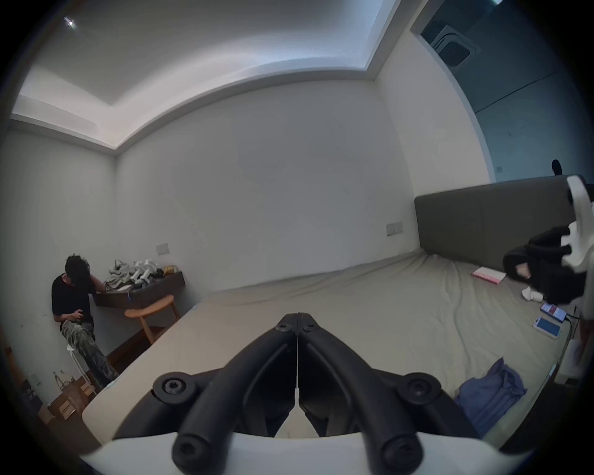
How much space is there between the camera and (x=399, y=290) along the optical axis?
0.84 m

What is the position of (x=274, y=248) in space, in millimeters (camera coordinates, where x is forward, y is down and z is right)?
(1418, 81, -185)

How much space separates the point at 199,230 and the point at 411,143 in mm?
2051

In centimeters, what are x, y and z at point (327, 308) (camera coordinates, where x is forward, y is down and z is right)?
(85.8, 36.7, 15.6)

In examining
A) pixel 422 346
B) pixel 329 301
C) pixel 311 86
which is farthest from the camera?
pixel 311 86

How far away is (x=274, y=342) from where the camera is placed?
7.7 cm

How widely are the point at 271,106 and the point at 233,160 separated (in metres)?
0.63

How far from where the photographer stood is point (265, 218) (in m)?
1.40

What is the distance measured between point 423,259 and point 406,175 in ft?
2.59

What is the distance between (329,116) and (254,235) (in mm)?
1256

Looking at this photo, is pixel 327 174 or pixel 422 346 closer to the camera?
pixel 422 346

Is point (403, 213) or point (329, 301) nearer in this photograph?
point (329, 301)

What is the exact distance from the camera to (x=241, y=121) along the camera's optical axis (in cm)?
132.2

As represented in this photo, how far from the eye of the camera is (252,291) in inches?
50.80

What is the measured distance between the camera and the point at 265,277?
4.723ft

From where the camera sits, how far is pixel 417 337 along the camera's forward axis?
0.47 m

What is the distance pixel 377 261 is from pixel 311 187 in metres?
0.84

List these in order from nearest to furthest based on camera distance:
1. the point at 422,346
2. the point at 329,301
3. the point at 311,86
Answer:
the point at 422,346
the point at 329,301
the point at 311,86

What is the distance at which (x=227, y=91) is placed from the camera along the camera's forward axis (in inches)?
47.06

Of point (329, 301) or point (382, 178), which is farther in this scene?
point (382, 178)

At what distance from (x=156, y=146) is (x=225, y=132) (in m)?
0.88

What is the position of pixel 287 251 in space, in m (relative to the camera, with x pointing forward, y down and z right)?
(1.421, 0.111, -0.077)

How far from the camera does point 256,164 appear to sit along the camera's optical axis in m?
1.36
